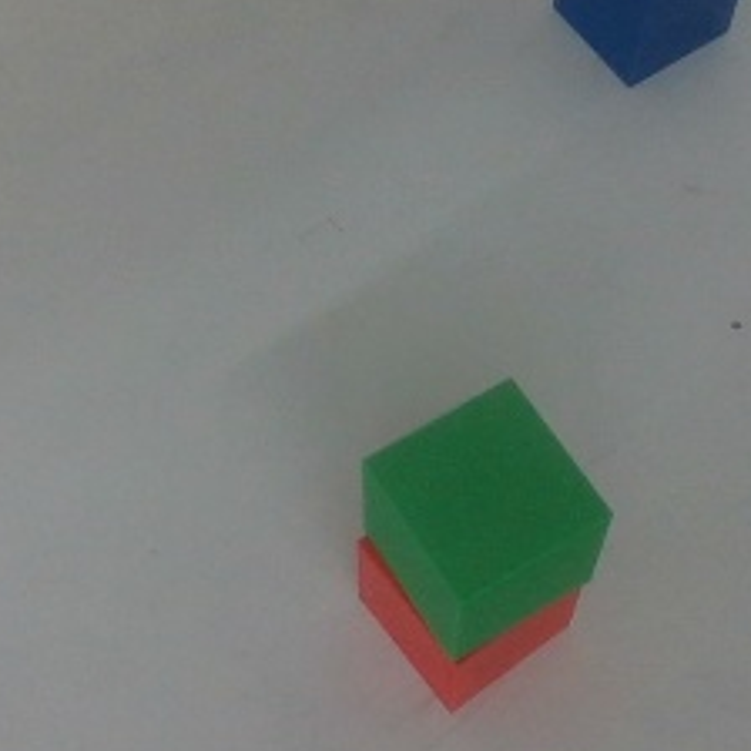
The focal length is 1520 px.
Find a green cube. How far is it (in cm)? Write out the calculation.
Position in the image: (484, 511)
Edges: (430, 427), (539, 604)
Size in pixels = sqrt((539 - 430)^2 + (604 - 427)^2) = 208 px
Real size: about 5.9 cm
Distance from the camera = focal length * real size / size in pixels = 1520 * 5.9 / 208 = 43.1 cm
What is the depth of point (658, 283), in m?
0.56
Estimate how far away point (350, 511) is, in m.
0.53
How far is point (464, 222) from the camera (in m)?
0.59
